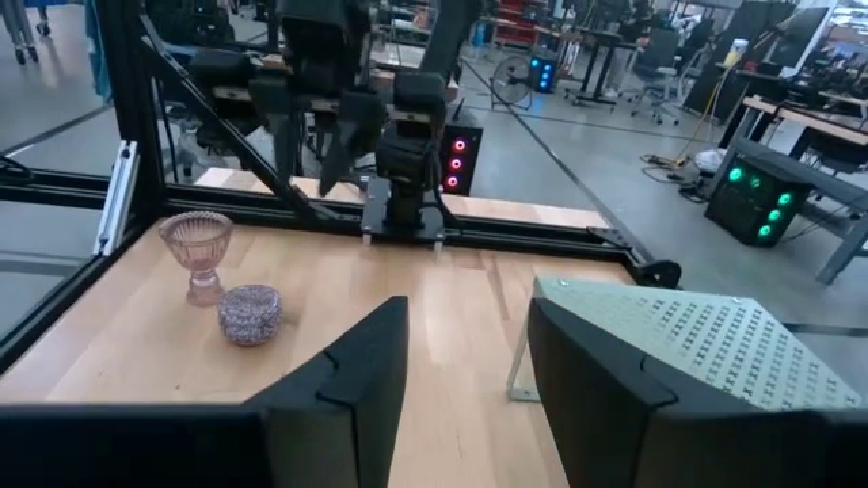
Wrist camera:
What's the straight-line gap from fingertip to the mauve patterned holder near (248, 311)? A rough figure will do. 0.38 metres
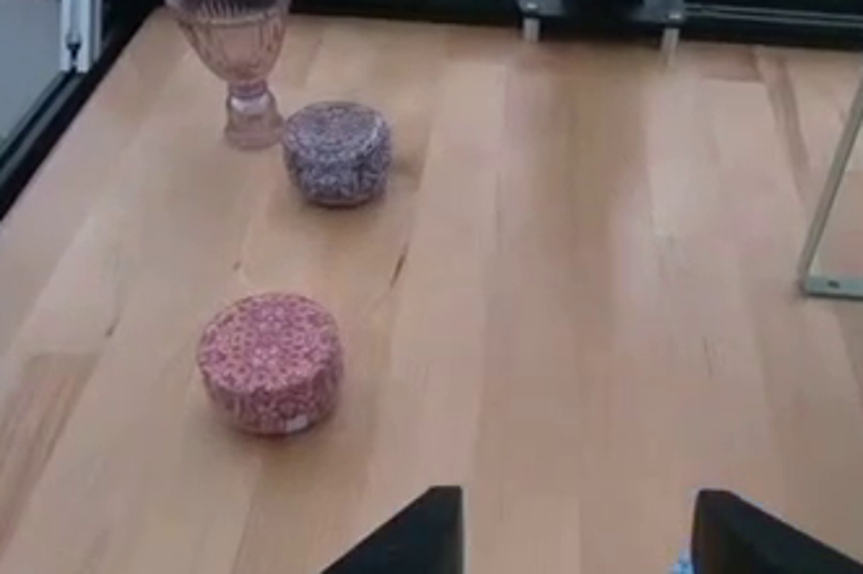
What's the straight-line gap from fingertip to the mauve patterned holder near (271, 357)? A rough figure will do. 0.28 metres
